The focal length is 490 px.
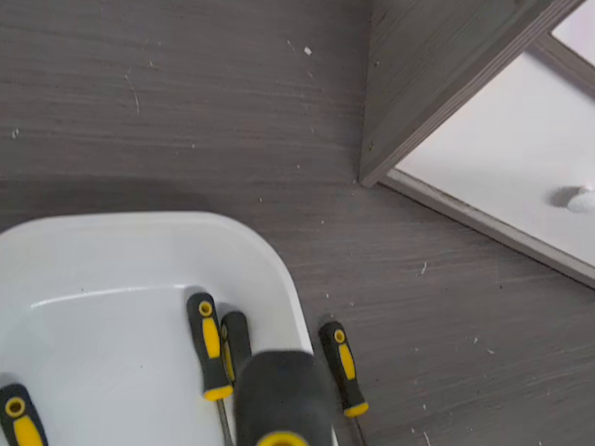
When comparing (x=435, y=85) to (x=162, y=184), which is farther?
(x=435, y=85)

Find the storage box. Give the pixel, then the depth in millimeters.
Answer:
(111, 230), 240 millimeters

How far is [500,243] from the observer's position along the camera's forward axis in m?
0.49

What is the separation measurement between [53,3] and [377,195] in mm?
281

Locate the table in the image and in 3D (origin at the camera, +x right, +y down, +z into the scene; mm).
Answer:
(96,91), at (-137, -82, 340)

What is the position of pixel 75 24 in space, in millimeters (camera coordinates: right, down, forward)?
(-157, -128, 356)

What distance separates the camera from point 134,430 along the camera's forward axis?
253 millimetres

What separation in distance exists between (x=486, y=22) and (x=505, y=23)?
2.1 cm

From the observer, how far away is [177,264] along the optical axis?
0.928ft

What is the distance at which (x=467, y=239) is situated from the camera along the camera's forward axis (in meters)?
0.47

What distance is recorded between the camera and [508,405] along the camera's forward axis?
409mm

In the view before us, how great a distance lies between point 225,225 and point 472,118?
20.7 cm

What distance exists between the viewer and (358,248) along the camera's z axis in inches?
15.67

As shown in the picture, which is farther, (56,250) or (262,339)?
(262,339)

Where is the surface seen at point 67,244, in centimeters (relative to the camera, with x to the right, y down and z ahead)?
(-11.2, 1.1, 23.4)

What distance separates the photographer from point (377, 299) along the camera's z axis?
15.17 inches

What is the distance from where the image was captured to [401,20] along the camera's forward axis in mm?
477

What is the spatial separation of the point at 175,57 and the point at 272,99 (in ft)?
0.27

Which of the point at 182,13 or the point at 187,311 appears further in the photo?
the point at 182,13
